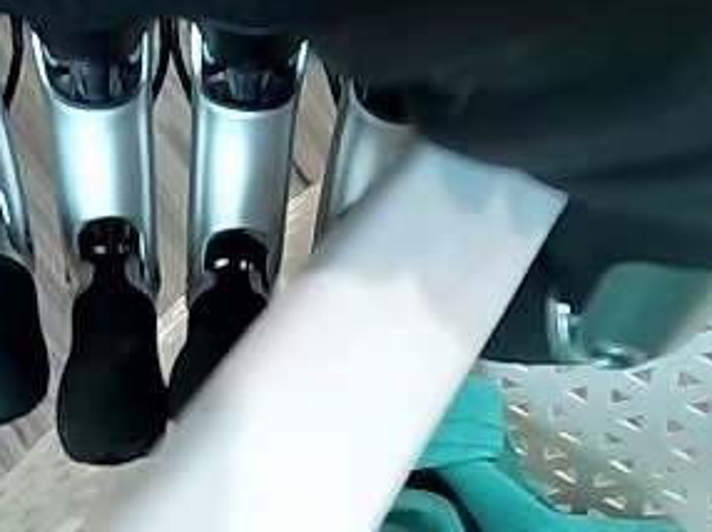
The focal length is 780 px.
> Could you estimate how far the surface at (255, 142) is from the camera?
113 millimeters
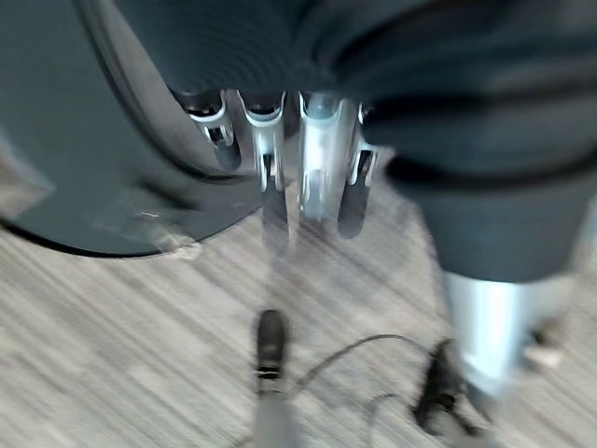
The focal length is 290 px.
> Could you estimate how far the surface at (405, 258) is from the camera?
636 millimeters
